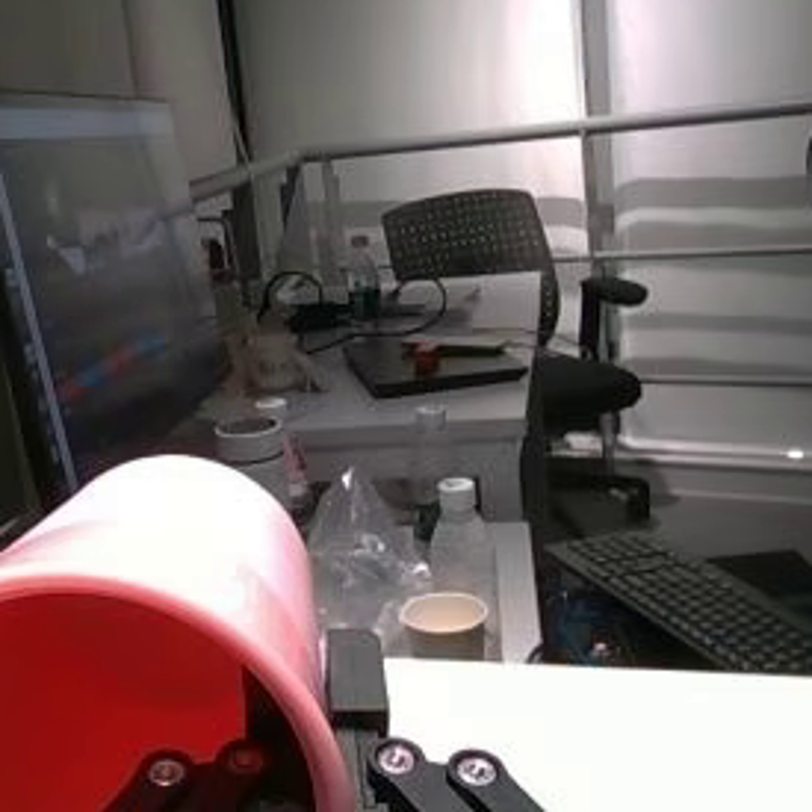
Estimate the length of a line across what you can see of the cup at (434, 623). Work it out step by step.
Actual size ≈ 7.2 cm
Endpoints: (399, 622), (484, 626)
Apparent size = √((484 − 399)² + (626 − 622)²) = 85 px
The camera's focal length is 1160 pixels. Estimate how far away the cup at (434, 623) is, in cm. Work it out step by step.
Depth = focal length × actual size ÷ apparent size = 1160 × 7.2 ÷ 85 = 98.3 cm
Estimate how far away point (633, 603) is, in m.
1.22
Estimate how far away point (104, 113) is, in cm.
128.3
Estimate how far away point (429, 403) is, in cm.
156.7
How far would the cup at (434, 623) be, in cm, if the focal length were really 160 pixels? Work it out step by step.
Depth = focal length × actual size ÷ apparent size = 160 × 7.2 ÷ 85 = 13.6 cm
